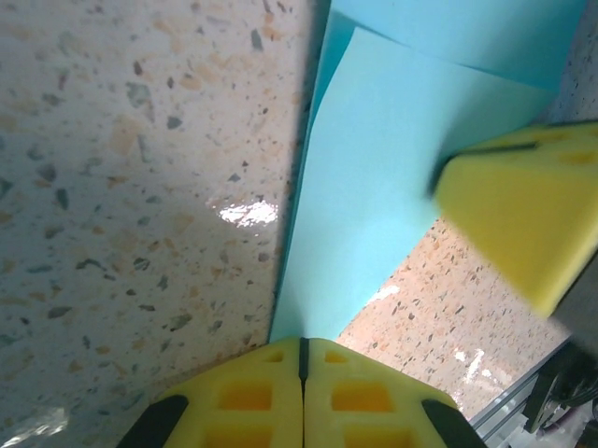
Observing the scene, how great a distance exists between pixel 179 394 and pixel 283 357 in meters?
0.023

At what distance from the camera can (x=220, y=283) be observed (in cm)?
7.2

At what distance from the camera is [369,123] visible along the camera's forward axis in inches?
3.07

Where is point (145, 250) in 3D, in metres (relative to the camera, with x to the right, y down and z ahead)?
(-0.026, 0.005, 0.061)

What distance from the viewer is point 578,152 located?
8.2 centimetres

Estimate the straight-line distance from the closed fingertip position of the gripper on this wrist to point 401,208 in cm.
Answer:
4.6

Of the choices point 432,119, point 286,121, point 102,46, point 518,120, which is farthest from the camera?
point 518,120

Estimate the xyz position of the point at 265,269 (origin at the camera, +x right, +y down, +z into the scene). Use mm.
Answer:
(-7, 10, 78)

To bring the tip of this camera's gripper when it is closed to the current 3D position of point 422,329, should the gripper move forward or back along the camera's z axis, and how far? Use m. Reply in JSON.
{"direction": "forward", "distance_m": 0.039}

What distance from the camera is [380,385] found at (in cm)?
6.8

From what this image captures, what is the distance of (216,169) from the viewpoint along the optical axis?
63 millimetres

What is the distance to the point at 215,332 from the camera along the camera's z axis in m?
0.076

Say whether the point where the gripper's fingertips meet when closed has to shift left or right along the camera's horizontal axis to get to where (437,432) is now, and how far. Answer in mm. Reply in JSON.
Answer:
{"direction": "right", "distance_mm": 19}

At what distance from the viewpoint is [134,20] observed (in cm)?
4.8

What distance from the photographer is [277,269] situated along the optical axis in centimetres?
8.0

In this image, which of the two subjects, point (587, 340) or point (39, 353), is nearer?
point (39, 353)

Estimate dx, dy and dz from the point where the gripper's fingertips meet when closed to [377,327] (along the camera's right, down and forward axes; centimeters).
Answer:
(2.3, -0.2, 2.0)

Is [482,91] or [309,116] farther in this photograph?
[482,91]

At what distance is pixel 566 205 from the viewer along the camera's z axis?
7.4cm

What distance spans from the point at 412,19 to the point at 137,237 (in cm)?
6.9

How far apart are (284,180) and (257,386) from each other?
0.041 meters

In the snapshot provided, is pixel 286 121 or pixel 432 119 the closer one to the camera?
pixel 286 121

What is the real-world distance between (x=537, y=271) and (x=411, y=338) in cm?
5.9

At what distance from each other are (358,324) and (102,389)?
67mm

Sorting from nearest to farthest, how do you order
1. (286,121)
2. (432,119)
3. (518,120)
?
(286,121) < (432,119) < (518,120)

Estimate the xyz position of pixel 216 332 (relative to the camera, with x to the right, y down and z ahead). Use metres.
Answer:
(-0.017, 0.023, 0.076)
